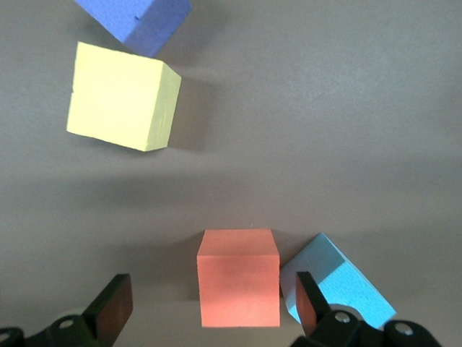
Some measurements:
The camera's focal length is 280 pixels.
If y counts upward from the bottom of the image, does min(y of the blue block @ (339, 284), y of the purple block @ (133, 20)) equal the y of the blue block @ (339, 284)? Yes.
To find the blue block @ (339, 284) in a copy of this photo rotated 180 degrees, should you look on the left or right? Left.
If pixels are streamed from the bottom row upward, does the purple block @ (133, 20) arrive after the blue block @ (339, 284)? Yes.
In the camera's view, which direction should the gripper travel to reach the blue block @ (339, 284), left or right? Right.
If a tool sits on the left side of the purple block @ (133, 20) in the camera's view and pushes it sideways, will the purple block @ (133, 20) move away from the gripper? No.
